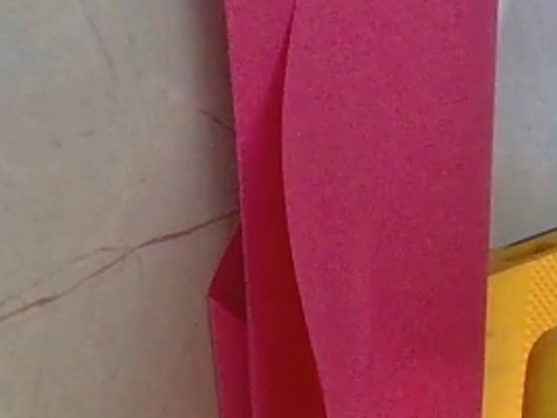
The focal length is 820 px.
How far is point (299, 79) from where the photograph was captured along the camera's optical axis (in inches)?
3.62

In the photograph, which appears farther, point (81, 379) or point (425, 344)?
point (425, 344)

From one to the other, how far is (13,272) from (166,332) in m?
0.018

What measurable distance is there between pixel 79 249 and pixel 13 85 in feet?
0.047

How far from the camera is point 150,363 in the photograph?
0.079m

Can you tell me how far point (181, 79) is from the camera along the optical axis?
0.083 metres

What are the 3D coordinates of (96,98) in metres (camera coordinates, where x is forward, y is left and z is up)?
(0.074, 0.016, 0.009)

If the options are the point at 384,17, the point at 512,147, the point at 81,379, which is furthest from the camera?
the point at 512,147

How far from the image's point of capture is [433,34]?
0.106m

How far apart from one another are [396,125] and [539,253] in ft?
0.139

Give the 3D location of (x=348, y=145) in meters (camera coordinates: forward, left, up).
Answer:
(0.096, -0.008, 0.007)

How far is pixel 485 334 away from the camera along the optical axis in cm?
11.0

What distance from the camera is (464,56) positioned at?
0.362ft

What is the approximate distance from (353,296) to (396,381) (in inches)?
0.52

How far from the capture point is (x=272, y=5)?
0.295 ft

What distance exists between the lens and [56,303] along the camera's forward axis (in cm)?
7.0

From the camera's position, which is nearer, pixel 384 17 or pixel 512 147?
pixel 384 17

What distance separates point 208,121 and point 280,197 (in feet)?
0.037

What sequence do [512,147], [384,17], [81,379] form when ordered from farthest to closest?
[512,147] → [384,17] → [81,379]

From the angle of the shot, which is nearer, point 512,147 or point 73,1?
point 73,1

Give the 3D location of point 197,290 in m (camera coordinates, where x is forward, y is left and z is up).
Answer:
(0.084, 0.008, -0.009)

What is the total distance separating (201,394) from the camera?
8.4 cm
